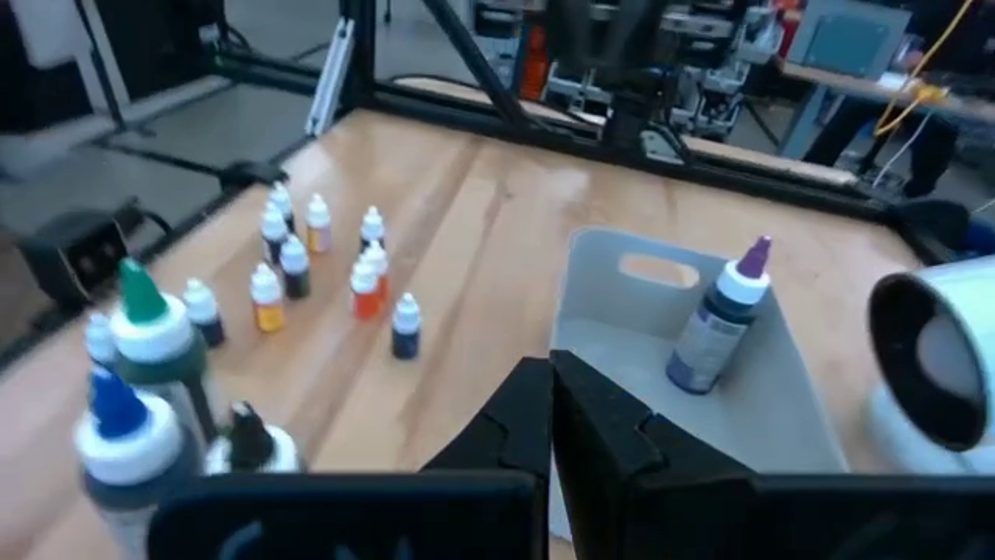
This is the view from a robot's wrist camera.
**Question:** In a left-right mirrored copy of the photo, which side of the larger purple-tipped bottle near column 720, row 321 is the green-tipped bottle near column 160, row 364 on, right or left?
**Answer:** right

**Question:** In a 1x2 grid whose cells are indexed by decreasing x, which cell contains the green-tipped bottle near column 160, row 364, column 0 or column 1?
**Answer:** column 1

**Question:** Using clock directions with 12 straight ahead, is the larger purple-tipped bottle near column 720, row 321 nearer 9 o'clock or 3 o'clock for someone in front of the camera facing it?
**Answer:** 9 o'clock

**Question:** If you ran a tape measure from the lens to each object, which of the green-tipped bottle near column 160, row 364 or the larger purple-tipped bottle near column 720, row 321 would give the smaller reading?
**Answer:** the green-tipped bottle

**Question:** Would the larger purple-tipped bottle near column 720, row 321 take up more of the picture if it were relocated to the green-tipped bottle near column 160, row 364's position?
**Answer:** yes

